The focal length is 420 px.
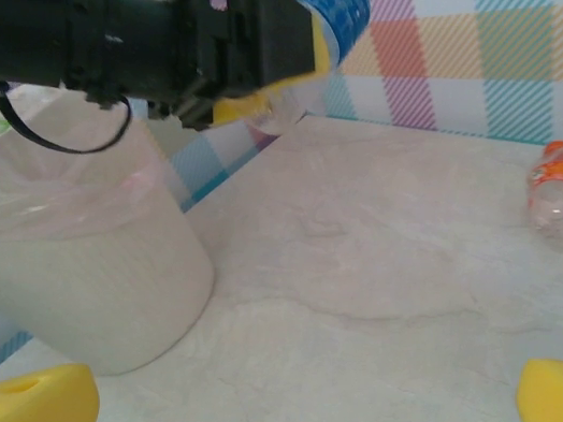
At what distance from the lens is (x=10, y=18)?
194 millimetres

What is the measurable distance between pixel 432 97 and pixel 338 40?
0.395m

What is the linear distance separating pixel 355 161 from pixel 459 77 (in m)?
0.192

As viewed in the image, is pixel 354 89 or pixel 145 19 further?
pixel 354 89

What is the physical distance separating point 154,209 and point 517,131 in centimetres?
48.5

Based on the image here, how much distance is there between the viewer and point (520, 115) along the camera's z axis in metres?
0.548

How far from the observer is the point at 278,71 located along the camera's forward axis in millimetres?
238

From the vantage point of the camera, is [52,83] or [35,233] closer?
[52,83]

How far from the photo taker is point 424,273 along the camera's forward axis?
1.476 feet

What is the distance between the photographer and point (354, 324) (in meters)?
0.436

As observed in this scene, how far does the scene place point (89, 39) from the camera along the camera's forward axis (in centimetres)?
21.2

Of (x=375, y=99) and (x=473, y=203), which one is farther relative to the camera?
(x=375, y=99)

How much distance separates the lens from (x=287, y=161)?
0.763 metres

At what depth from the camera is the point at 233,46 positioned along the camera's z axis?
0.757 feet

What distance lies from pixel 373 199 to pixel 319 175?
0.420 feet

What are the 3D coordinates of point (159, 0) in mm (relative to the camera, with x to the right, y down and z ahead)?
(-68, -117, 241)

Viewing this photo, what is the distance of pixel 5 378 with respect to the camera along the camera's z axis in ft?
1.969

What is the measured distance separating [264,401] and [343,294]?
0.142m

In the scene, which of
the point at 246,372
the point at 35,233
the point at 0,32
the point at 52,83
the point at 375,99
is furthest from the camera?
the point at 375,99

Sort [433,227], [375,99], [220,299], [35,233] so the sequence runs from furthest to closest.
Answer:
[375,99]
[220,299]
[433,227]
[35,233]

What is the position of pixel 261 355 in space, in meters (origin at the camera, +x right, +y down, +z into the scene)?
(-0.021, 0.157, 0.453)

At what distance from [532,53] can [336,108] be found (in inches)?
15.25

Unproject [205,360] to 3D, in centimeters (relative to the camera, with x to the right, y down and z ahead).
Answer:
(-8.6, 17.1, 48.0)
